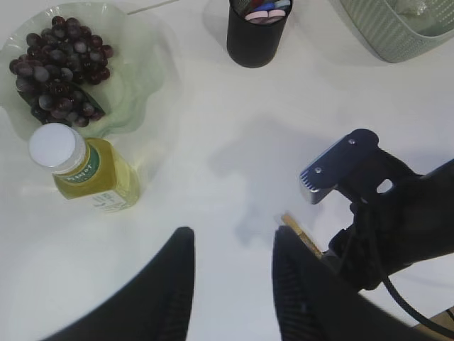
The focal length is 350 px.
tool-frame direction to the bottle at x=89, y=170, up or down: down
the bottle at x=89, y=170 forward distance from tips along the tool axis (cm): 19.8
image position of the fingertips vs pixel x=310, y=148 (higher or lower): lower
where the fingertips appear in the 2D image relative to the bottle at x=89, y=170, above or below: below
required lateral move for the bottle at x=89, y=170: left
